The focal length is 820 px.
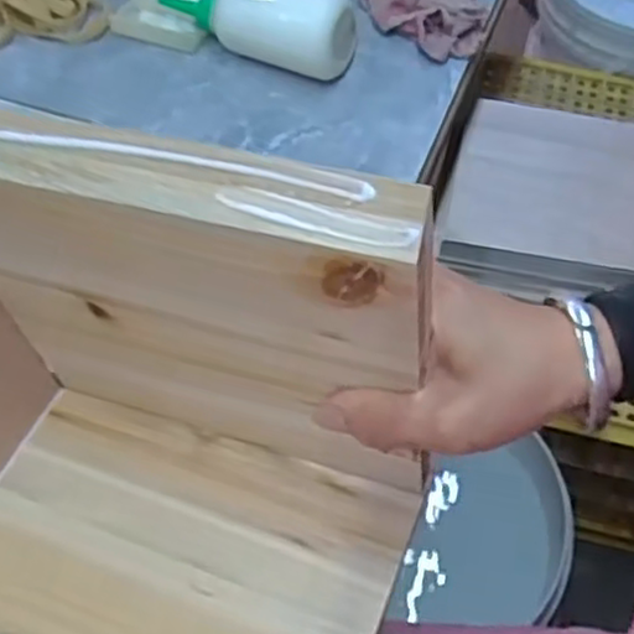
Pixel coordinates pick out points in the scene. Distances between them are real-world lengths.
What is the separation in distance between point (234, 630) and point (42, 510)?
0.365ft

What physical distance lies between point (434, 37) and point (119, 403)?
0.366 meters

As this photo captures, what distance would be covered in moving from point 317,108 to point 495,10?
0.186 metres

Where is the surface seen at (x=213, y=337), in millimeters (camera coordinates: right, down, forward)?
(-41, 7, 361)

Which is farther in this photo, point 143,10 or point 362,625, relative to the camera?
point 143,10

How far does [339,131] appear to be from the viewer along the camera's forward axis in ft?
1.939

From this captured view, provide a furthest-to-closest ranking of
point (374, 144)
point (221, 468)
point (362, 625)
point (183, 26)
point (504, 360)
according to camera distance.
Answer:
point (183, 26), point (374, 144), point (221, 468), point (362, 625), point (504, 360)

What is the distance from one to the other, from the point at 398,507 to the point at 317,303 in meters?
0.164

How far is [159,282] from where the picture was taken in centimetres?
33.8

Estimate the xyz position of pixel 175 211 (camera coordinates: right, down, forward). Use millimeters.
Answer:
(-47, -37, 287)

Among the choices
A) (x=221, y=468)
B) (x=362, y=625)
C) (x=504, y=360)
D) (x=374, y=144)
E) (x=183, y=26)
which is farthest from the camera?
(x=183, y=26)

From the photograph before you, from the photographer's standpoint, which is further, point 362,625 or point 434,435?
point 362,625

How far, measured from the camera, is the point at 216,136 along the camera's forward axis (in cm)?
60.0

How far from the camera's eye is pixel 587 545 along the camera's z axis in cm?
113.7

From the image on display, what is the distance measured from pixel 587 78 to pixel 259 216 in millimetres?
1057

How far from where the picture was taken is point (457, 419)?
326 millimetres

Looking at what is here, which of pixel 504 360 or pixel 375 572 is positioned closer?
pixel 504 360

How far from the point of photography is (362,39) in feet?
2.119

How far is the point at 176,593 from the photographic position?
0.419m

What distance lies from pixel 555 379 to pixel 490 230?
39.1cm

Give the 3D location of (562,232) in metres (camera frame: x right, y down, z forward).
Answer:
(0.218, -0.074, 0.704)

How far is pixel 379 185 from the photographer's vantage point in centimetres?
25.8

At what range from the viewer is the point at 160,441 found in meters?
0.458
